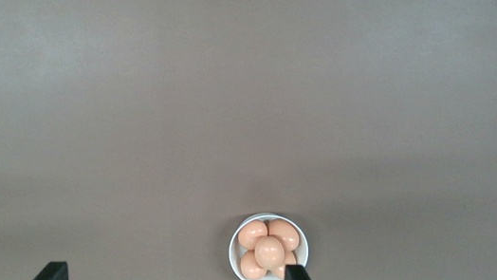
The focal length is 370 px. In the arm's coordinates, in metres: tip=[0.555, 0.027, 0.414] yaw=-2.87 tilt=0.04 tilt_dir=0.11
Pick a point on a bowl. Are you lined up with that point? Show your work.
Bowl: pixel (236, 262)
Going straight down, the gripper lands at: (205, 147)
Offset right in the image ≈ 0.047 m
Offset up in the image ≈ -0.174 m
Image right, in the arm's axes = (cos(yaw), sin(yaw)) = (cos(-2.87), sin(-2.87)) = (-0.963, -0.268)
Image up, in the arm's axes = (-sin(yaw), cos(yaw)) = (0.268, -0.963)
Move = offset right × image right + offset up × image up = 0.047 × (-0.963, -0.268) + (-0.174) × (0.268, -0.963) = (-0.092, 0.155) m
Goal = tip + move = (0.555, 0.027) + (-0.092, 0.155) = (0.463, 0.182) m
Length of the move = √((-0.092)² + 0.155²) = 0.180 m
Lined up (within 0.02 m)? 0.180 ≥ 0.02, so no
